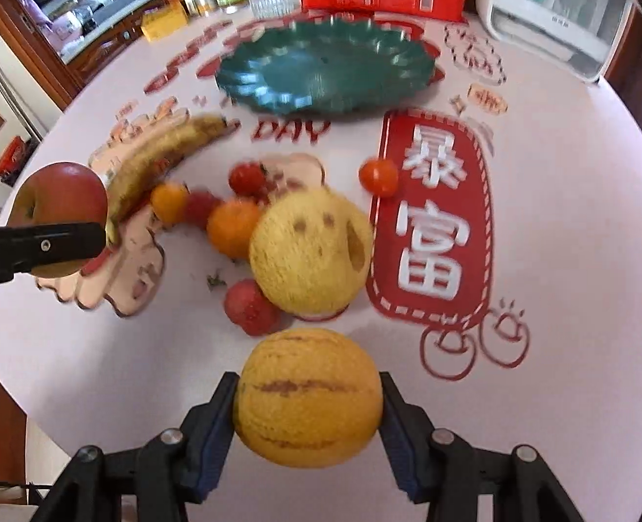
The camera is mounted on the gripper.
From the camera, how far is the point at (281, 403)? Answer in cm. 8.0
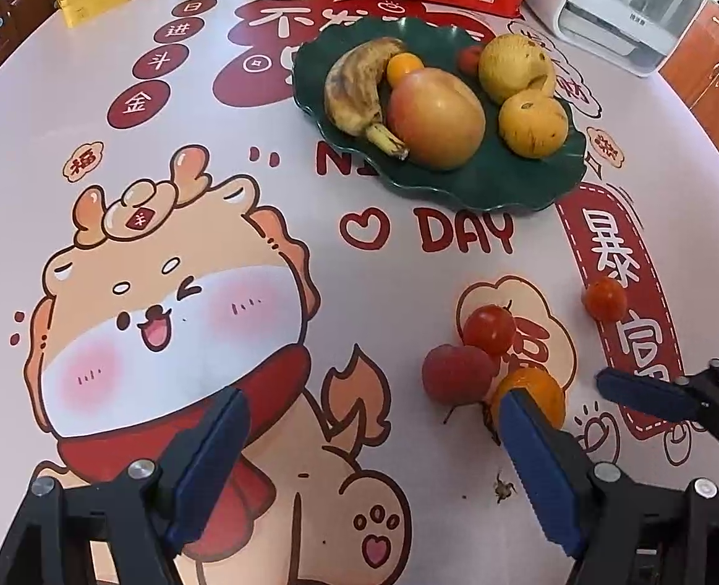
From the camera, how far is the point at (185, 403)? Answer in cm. 16.3
